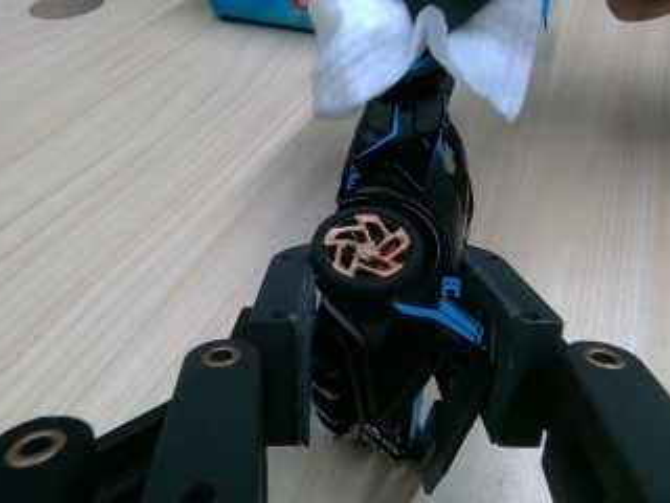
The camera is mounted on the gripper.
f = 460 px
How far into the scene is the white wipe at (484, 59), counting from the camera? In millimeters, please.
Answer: About 128 millimeters.
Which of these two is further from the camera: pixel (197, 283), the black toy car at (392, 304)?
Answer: Pixel (197, 283).
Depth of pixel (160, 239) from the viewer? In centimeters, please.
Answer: About 17.9 centimeters.
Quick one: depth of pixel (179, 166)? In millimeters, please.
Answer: About 207 millimeters.
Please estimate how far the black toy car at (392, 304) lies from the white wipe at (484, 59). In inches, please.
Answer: About 3.4 inches.
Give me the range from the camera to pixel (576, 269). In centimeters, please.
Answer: About 16.7 centimeters.
